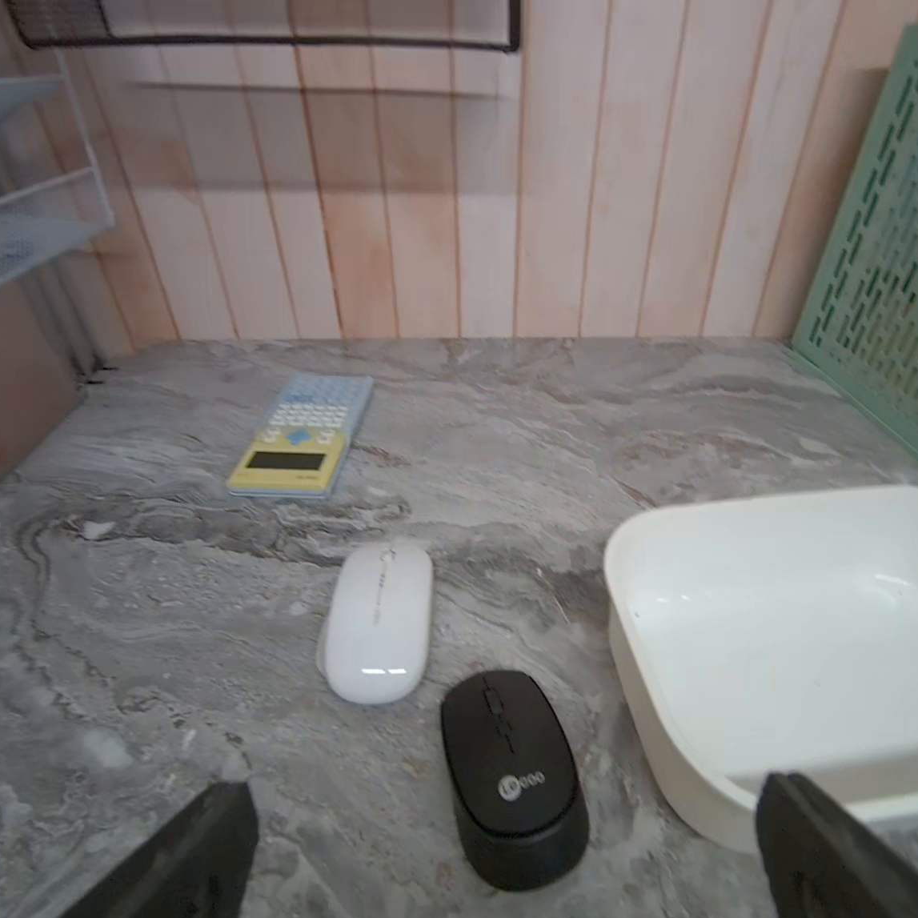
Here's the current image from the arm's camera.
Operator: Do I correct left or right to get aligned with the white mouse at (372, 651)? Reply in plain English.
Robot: Left for the white mouse at (372, 651).
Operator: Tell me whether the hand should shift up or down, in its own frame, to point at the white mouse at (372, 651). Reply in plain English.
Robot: In the gripper's own frame, the vertical direction toward the white mouse at (372, 651) is down.
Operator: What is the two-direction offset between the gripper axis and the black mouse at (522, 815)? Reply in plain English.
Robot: Needs 0.7 cm to the right and 12.7 cm down to point at the black mouse at (522, 815).
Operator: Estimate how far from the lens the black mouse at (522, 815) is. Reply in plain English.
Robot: The camera is 22.6 cm from the black mouse at (522, 815).
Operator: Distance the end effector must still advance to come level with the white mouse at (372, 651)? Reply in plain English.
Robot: Roughly 15.8 cm.
